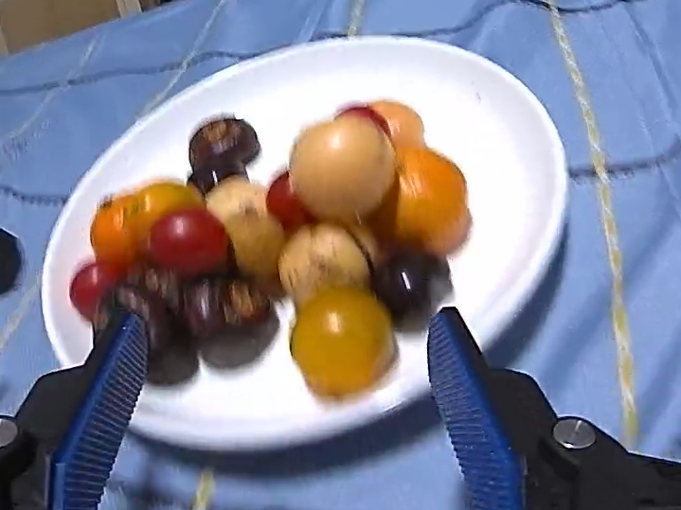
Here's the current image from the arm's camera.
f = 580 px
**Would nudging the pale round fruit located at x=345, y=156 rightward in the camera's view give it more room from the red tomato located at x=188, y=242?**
yes

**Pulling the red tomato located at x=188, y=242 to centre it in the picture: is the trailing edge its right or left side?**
left

